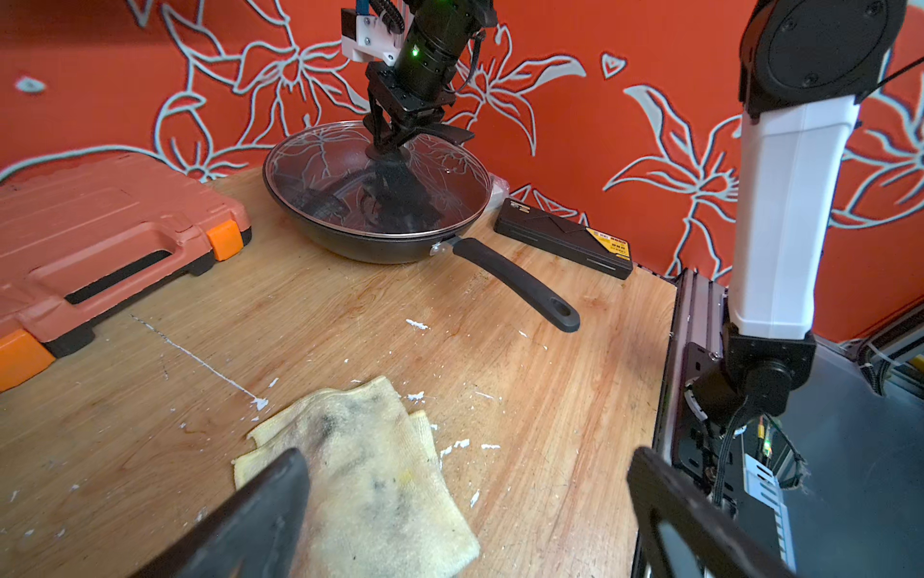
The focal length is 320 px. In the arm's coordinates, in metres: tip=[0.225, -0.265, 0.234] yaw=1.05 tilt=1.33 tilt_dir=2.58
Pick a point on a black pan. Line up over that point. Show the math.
Black pan: pixel (380, 248)
Where the gripper would land: below the image
Gap right in the image ≈ -0.080 m
Gap up in the image ≈ 0.283 m
Image right, in the arm's axes = (cos(yaw), sin(yaw)) = (cos(1.05), sin(1.05)) = (0.498, 0.867)
Image up, in the arm's axes = (-sin(yaw), cos(yaw)) = (-0.867, 0.498)
Move = gap right · image right + gap up · image up = -0.080 · (0.498, 0.867) + 0.283 · (-0.867, 0.498) = (-0.285, 0.072) m
Target = tip + move = (0.225, -0.265) + (-0.285, 0.072) = (-0.060, -0.193) m
Distance to move = √((-0.285)² + 0.072²) = 0.294 m
Lined up to begin with (within 0.02 m)? 0.294 ≥ 0.02, so no
